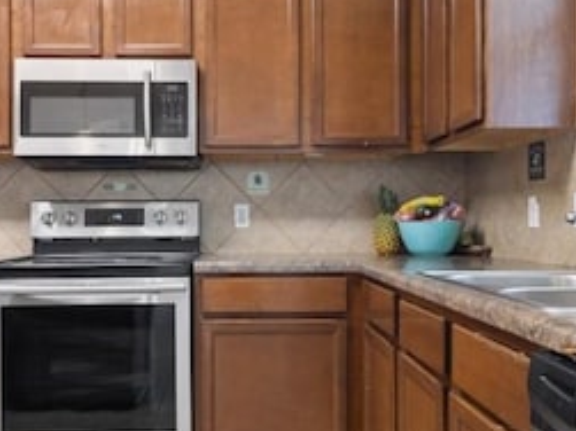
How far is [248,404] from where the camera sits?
2.59 metres

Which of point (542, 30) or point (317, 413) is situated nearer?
point (542, 30)

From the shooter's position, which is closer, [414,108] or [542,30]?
[542,30]

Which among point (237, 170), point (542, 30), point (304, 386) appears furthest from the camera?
point (237, 170)

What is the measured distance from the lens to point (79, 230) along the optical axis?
2993mm

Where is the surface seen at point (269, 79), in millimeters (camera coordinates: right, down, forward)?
(-82, -539, 2895)

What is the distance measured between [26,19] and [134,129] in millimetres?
616

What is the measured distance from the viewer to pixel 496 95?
86.6 inches

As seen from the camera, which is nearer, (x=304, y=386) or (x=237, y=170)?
(x=304, y=386)

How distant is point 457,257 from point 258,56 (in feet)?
3.63

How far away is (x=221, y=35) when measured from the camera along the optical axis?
2.87 metres

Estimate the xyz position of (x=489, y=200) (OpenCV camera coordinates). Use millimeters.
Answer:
(805, -56, 2997)

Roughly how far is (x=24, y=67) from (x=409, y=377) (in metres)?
1.84

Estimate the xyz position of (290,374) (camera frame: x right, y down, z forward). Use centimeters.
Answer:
(0, 58, 261)

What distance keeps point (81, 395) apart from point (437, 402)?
1374 millimetres

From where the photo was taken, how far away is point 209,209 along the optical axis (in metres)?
3.17

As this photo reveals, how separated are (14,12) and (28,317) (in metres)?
1.20

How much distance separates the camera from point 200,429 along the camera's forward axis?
2.57 meters

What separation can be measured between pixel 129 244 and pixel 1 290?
674 mm

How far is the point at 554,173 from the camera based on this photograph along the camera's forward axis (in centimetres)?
241

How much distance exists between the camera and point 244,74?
2.89 metres

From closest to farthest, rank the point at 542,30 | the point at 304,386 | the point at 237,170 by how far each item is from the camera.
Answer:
the point at 542,30 → the point at 304,386 → the point at 237,170

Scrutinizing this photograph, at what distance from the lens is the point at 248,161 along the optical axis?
10.5 ft
